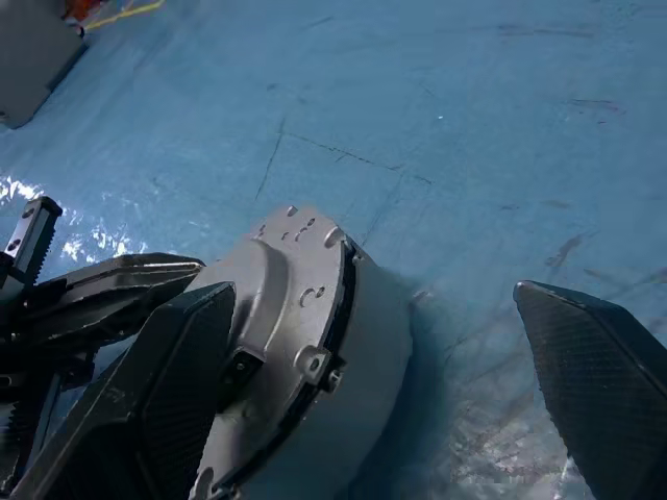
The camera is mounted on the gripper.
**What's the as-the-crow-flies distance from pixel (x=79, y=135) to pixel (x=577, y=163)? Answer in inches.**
around 19.0 in

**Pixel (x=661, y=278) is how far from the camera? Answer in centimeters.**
around 11.1 cm

